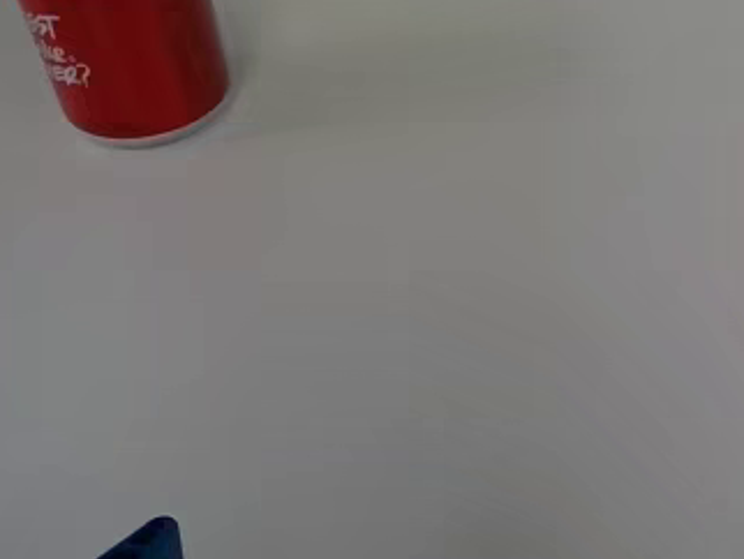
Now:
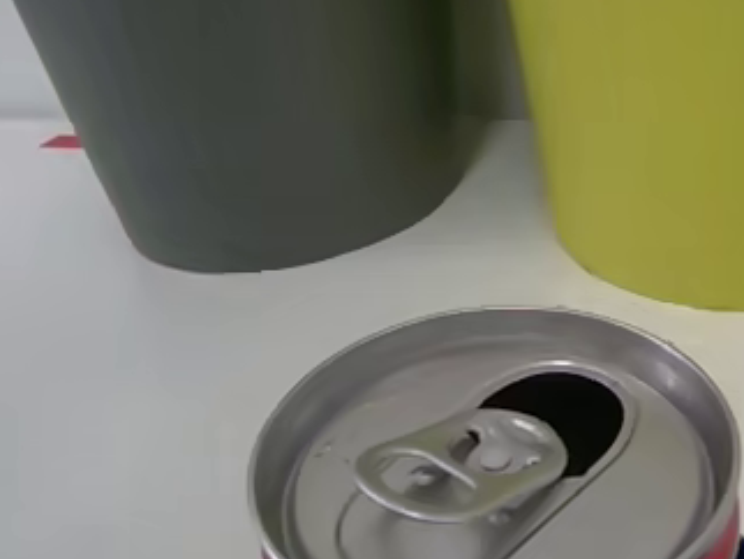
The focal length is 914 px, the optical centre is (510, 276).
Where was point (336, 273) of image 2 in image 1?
out of view
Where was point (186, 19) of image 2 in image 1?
out of view
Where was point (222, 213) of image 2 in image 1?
out of view
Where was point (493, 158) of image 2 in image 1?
out of view
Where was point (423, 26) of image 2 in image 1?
out of view
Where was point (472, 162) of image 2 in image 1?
out of view
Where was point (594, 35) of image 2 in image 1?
out of view
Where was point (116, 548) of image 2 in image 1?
out of view
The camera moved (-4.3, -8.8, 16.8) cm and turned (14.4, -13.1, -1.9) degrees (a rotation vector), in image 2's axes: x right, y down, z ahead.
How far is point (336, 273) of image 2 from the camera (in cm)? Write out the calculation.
In image 1: out of view, so can't triangulate
Depth ≈ 35.5 cm
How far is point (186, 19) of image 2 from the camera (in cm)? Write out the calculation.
In image 1: out of view, so can't triangulate
Depth ≈ 30.5 cm
